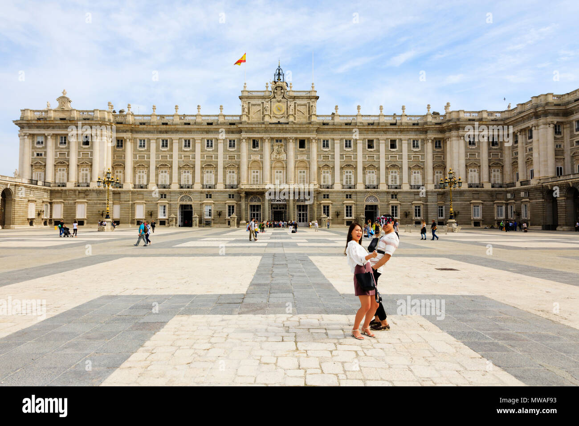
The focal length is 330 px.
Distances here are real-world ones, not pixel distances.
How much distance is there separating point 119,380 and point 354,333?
9.27 ft

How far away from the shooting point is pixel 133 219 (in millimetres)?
49750

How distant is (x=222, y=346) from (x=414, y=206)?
50.4m

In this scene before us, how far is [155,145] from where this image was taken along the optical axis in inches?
2009

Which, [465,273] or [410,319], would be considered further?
[465,273]

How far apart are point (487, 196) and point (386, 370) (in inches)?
2094

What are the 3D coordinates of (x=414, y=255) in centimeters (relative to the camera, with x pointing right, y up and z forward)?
(535, -181, 1396)

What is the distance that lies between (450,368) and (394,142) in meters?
51.6

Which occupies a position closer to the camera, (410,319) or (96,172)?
(410,319)

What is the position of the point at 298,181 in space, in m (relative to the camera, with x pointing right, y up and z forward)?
(1.34, 4.92, 50.53)

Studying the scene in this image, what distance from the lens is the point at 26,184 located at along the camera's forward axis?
1713 inches

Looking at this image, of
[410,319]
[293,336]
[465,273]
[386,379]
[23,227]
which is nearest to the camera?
[386,379]

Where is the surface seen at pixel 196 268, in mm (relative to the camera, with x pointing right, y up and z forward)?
(-2930, -1741, 10273)

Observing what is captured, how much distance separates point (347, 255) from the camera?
14.9ft

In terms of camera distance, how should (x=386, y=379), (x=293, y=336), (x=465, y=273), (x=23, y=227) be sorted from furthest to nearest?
1. (x=23, y=227)
2. (x=465, y=273)
3. (x=293, y=336)
4. (x=386, y=379)

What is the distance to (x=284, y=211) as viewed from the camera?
50188mm

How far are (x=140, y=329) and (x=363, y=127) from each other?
50.3 meters

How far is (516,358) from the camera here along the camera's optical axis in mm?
3742

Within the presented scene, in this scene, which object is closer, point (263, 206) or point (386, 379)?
point (386, 379)

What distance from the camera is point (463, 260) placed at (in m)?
12.4

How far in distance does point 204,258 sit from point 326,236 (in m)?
16.0

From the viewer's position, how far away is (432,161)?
50406mm
